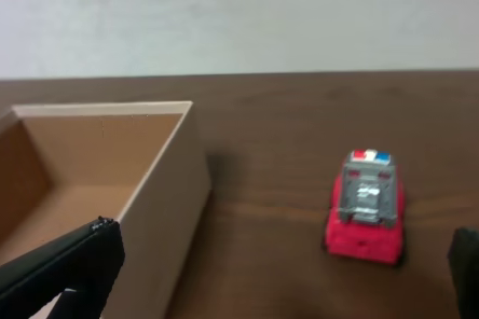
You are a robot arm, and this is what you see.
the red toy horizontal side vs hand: right
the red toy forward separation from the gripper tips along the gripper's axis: 11.7 cm
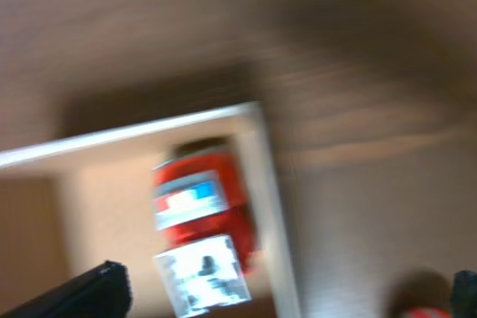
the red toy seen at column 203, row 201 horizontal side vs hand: left
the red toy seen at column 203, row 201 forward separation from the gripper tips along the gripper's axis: 13.0 cm
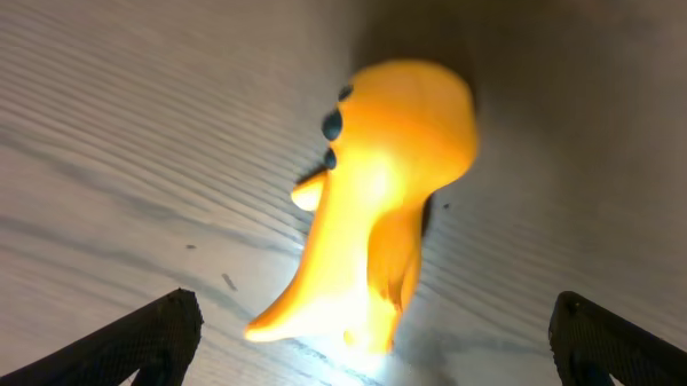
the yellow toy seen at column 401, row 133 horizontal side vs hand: right
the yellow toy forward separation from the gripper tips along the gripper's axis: 7.0 cm
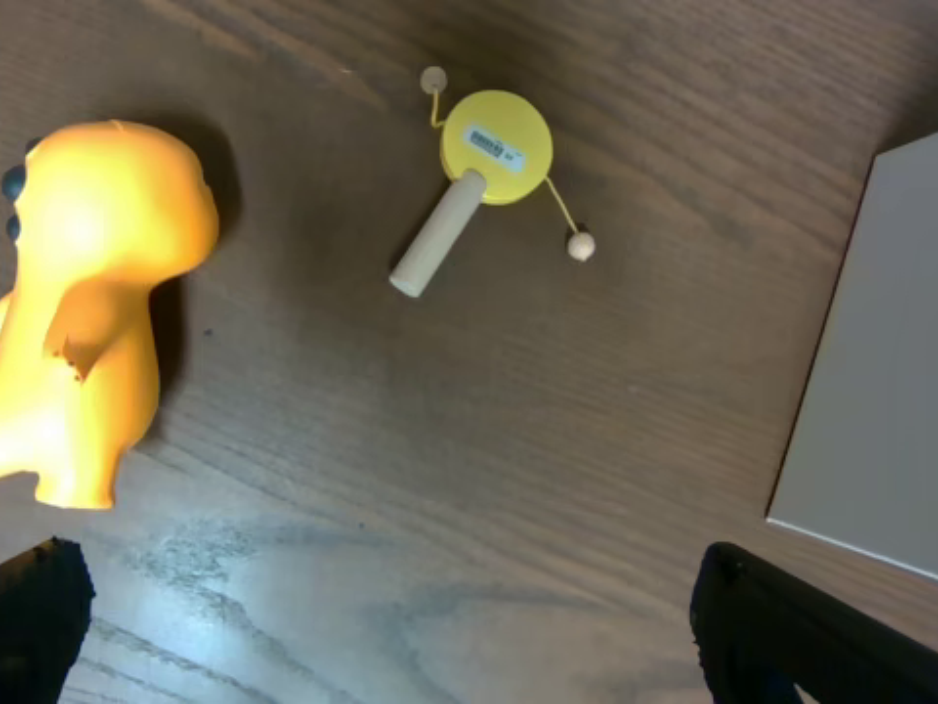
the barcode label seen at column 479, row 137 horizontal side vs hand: right
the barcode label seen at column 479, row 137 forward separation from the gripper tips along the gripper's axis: 21.8 cm
